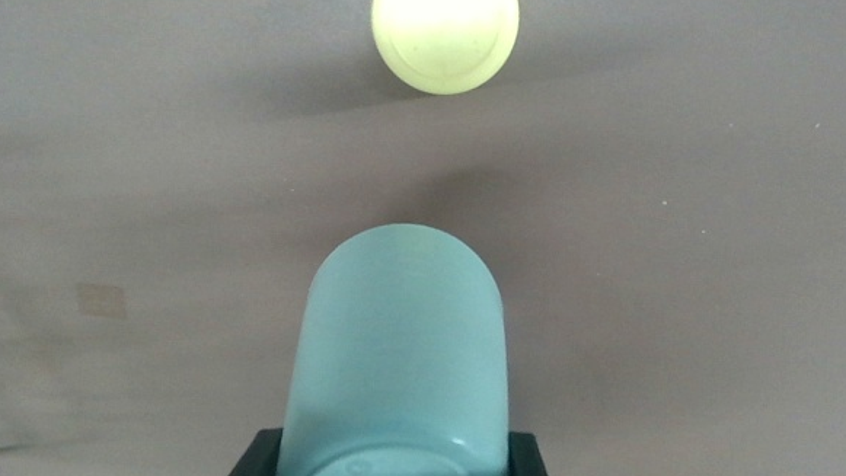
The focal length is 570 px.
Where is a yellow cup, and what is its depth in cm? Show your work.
Location: (447, 15)
Opposite edges: (370, 16), (519, 16)
Span in the image = 519 - 370 = 149 px
True span: about 5.7 cm
Depth = focal length * true span / span in the image = 570 * 5.7 / 149 = 21.8 cm
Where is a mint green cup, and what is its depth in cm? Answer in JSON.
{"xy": [401, 383], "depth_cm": 13.2}
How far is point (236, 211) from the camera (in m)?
0.333
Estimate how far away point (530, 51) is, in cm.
29.8
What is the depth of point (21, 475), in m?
0.412
